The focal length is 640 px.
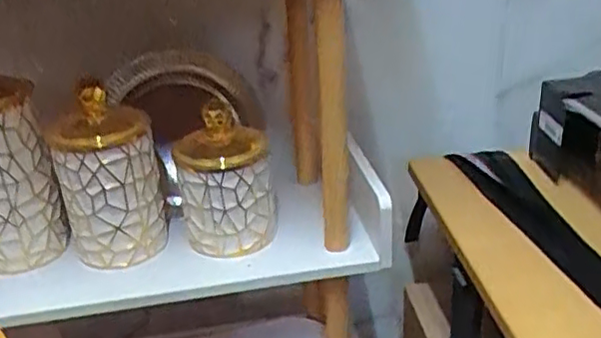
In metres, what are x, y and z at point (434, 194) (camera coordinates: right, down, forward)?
(0.175, 0.033, 0.830)

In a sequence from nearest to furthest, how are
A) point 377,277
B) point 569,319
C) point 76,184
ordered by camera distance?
point 569,319
point 76,184
point 377,277

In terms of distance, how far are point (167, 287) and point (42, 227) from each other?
0.517ft

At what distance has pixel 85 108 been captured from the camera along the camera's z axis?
0.675m

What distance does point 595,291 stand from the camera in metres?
0.603

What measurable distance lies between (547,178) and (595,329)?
32.7 cm

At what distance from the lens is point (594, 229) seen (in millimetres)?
727

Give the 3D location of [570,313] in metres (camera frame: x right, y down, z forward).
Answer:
(0.238, 0.127, 0.561)

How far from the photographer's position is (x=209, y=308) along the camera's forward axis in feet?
3.752

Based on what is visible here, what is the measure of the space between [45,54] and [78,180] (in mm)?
470

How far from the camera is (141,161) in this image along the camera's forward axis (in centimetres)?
67.6

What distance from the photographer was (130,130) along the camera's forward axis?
2.257ft

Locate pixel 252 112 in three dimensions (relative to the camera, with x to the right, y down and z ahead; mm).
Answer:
(-65, -76, 861)

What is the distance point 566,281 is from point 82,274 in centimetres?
50.1

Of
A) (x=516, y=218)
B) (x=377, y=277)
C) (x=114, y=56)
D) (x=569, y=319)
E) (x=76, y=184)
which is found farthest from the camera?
(x=377, y=277)

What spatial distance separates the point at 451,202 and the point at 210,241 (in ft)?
1.005

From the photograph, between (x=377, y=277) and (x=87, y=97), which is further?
(x=377, y=277)

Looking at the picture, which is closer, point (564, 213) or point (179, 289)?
point (179, 289)

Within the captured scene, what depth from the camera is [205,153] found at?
693 mm

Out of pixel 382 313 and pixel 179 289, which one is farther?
pixel 382 313

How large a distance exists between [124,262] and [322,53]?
314 millimetres

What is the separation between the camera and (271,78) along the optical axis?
104.0cm

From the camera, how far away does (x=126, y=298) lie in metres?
0.686
